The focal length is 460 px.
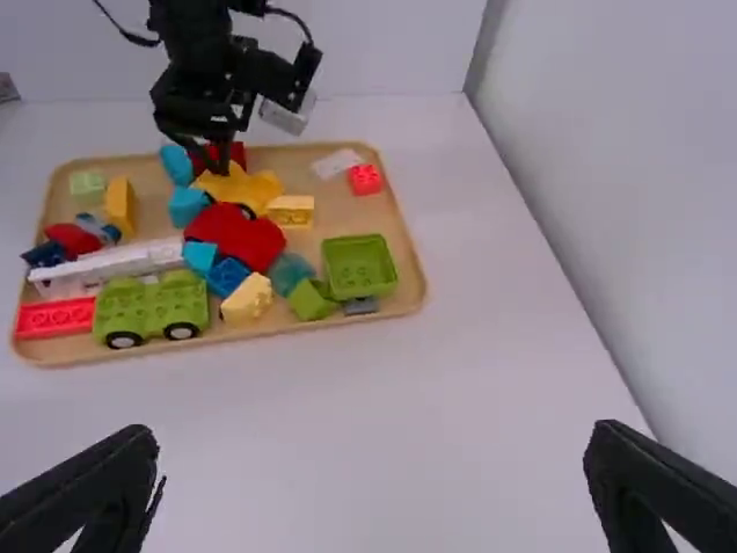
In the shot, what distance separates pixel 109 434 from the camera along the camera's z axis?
0.362m

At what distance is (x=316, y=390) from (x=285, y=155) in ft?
1.035

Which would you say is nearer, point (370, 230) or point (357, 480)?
point (357, 480)

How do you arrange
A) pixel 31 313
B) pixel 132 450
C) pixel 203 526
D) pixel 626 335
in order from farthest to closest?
pixel 626 335 > pixel 31 313 > pixel 203 526 > pixel 132 450

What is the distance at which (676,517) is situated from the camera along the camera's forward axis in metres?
0.067

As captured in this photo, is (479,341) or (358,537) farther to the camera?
(479,341)

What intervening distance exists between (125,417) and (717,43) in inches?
21.75

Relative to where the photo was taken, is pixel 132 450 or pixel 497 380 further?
pixel 497 380

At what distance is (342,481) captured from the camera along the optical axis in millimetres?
356

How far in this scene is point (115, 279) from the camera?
16.39 inches

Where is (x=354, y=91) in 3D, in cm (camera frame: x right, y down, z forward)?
(-2.2, -27.9, 68.4)

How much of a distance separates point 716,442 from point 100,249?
59.3 cm

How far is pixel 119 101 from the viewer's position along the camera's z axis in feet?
2.038

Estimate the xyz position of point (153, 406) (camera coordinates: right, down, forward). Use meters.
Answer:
(-0.179, 0.108, 0.377)

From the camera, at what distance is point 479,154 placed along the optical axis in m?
0.632

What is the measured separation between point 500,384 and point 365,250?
18.1 centimetres

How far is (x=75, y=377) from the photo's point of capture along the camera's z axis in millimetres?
384

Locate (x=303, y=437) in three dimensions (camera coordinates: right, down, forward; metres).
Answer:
(-0.054, 0.133, 0.374)

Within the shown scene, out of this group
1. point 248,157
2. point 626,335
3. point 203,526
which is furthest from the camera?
point 248,157

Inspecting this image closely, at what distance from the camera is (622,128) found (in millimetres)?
444

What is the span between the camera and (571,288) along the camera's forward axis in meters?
0.537

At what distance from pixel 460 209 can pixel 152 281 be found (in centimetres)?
35.5

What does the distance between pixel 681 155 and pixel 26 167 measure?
0.681m
